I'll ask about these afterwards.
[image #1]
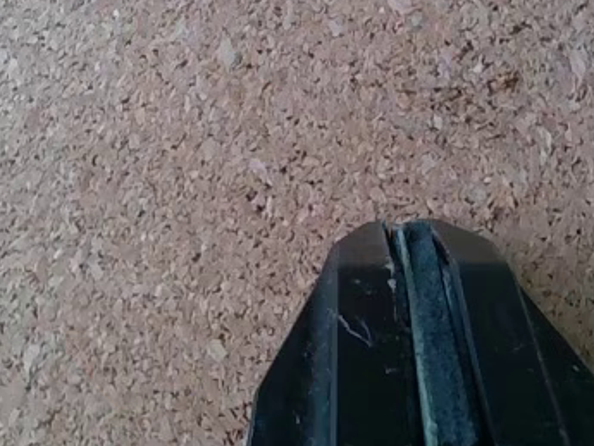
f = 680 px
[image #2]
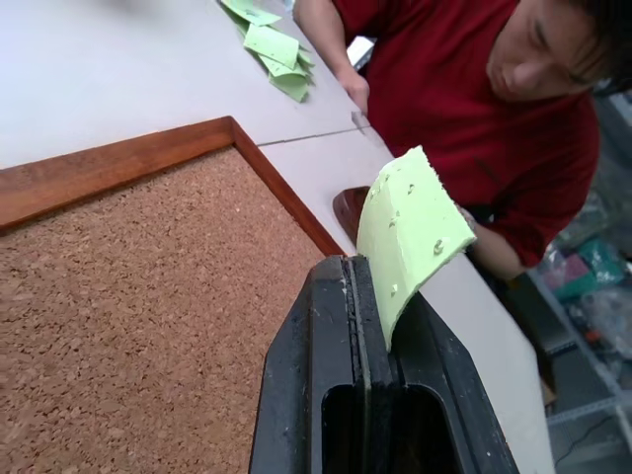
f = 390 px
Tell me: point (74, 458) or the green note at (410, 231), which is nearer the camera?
the green note at (410, 231)
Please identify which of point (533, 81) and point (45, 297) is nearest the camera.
point (45, 297)
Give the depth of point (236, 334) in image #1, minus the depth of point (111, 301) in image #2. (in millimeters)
-21 millimeters
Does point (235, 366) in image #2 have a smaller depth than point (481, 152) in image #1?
no
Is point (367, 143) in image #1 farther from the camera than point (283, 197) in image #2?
no
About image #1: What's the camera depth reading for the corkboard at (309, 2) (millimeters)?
about 125 millimeters
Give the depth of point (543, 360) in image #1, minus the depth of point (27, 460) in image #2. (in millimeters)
-29 millimeters
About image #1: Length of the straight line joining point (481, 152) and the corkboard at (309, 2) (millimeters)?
about 44 millimeters
